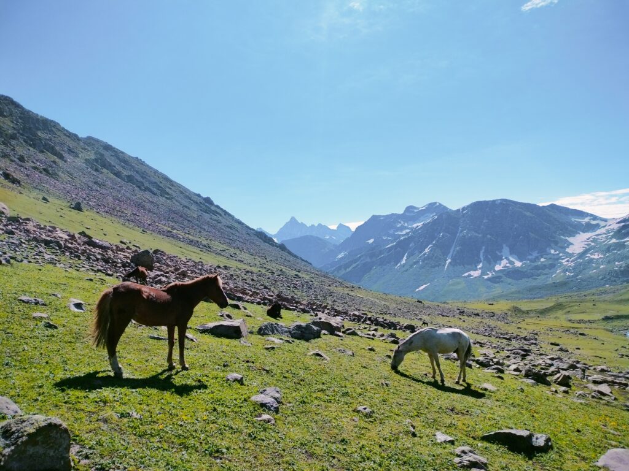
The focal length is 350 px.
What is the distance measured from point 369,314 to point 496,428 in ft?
166

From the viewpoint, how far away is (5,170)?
7494 cm

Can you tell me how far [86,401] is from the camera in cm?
965

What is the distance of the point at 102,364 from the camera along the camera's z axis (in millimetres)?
12469

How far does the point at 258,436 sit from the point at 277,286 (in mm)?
70195

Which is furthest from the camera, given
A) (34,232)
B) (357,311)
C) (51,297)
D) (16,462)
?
(357,311)

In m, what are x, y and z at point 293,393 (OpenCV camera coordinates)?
(-0.82, 6.34, 13.99)

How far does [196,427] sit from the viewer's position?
9.84m

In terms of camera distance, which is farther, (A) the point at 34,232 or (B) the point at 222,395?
(A) the point at 34,232

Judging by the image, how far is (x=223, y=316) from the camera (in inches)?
1021

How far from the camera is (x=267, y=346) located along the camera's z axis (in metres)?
20.2

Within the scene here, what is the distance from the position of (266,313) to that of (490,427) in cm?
2373

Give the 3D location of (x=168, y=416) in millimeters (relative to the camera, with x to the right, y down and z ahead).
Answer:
(-4190, 5213, 10023)

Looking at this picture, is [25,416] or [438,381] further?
[438,381]

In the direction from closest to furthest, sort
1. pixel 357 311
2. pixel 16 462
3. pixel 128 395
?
pixel 16 462
pixel 128 395
pixel 357 311

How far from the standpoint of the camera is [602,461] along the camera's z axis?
1338 cm

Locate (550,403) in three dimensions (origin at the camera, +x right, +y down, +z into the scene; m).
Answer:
(14.19, 10.09, 20.97)

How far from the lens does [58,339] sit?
13898 millimetres

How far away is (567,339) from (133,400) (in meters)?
89.8

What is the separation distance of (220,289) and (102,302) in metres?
4.29

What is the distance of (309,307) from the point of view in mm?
49250

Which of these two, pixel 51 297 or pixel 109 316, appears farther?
pixel 51 297

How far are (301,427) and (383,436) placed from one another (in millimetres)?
2929
